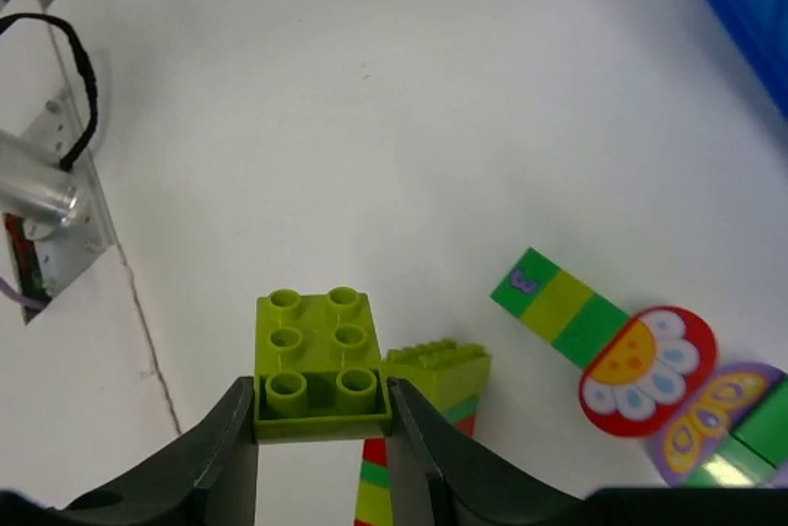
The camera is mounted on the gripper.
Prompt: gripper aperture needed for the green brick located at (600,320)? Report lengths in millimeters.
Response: 18 mm.

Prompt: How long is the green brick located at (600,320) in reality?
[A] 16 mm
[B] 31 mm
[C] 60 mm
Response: [B]

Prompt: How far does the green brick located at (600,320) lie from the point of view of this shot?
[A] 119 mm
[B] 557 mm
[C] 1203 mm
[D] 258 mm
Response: [D]

